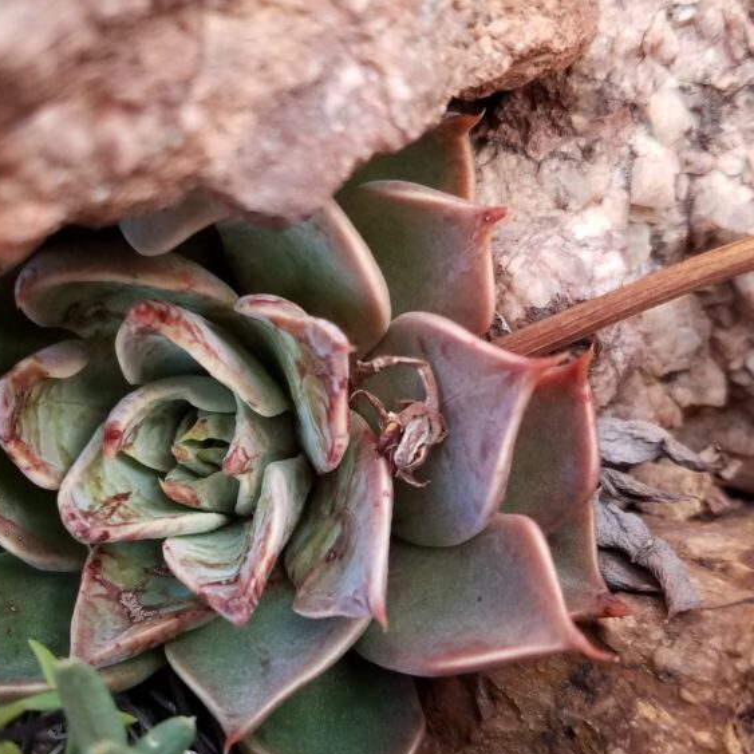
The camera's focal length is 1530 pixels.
**What is the true 3D distance from the pink-edged leaf at pixel (473, 604) to the succulent rosette at pixel (253, 464)? [centimetres] Roughly is fine. Answer in JSON.**
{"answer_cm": 4}

